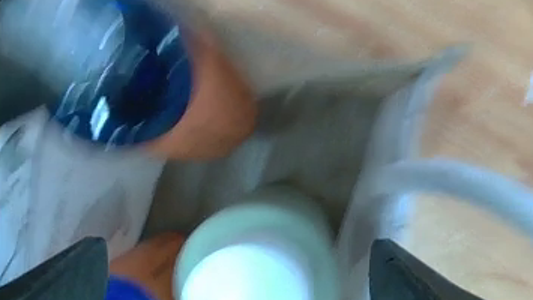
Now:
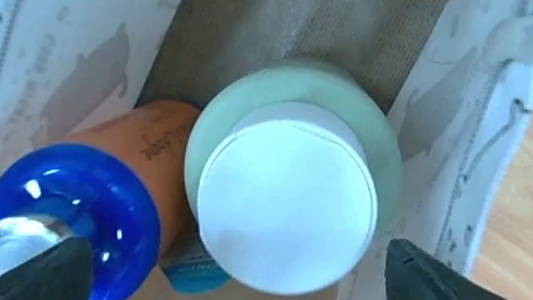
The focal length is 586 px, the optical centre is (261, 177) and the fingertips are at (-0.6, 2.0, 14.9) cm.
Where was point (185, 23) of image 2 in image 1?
[172, 169]
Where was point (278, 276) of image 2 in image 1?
out of view
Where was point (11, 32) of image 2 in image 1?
[35, 195]
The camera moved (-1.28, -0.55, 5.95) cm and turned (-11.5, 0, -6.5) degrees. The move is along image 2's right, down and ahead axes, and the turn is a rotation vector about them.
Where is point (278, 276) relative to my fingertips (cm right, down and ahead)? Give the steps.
Match in image 1: out of view, so can't triangulate
Depth by eye: about 15.4 cm
Right of the camera = (x - centre x) * depth / focal length = (278 - 261) * 15.4 / 586 = 0.4 cm
Down from the camera = (y - centre y) * depth / focal length = (276 - 177) * 15.4 / 586 = 2.6 cm
Offset = (right, down, depth) - fingertips = (0.4, 2.6, 15.4) - (-0.6, 2.0, 14.9) = (1.0, 0.6, 0.5) cm
If I closed now, would that point be between the fingertips? yes
